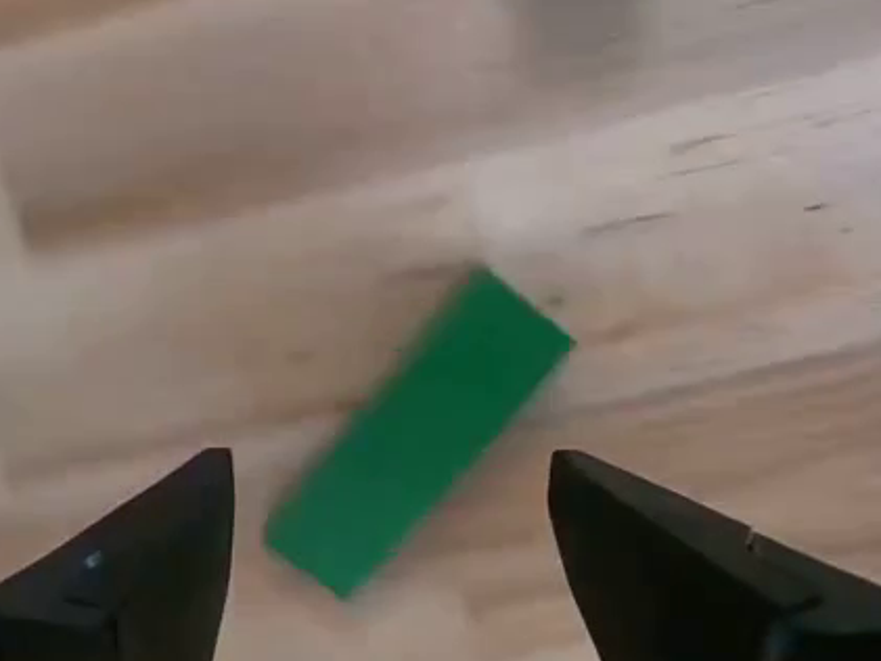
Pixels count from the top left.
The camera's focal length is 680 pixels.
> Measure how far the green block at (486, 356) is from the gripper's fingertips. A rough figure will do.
2 inches.
